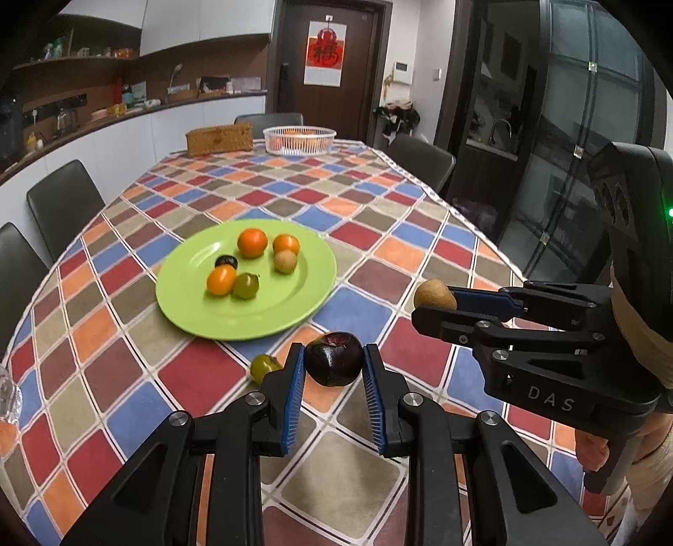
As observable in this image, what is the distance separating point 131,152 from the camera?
108.5 centimetres

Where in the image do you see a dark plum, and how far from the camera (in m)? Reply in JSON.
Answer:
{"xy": [335, 359], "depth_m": 0.105}

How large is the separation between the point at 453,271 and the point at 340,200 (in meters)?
0.268

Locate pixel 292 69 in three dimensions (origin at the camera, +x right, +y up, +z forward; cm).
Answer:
(-36.2, 190.4, 165.7)

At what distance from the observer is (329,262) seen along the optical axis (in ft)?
1.014

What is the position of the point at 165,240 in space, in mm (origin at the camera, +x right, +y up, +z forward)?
(-274, 74, 355)

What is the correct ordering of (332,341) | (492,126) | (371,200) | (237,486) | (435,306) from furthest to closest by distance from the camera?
(492,126) → (371,200) → (435,306) → (332,341) → (237,486)

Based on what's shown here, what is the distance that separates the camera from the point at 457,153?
164.9cm

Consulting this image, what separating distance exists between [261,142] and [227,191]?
613 millimetres

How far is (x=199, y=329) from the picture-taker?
0.711 ft

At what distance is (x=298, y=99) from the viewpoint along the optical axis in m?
1.871

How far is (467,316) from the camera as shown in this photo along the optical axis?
0.123 meters

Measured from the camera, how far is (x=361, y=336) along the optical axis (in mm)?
255

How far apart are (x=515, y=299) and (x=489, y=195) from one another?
8.128 feet

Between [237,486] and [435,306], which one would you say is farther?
[435,306]

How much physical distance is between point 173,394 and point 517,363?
0.245 m

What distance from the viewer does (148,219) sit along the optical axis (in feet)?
1.326

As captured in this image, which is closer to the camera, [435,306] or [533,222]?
[435,306]
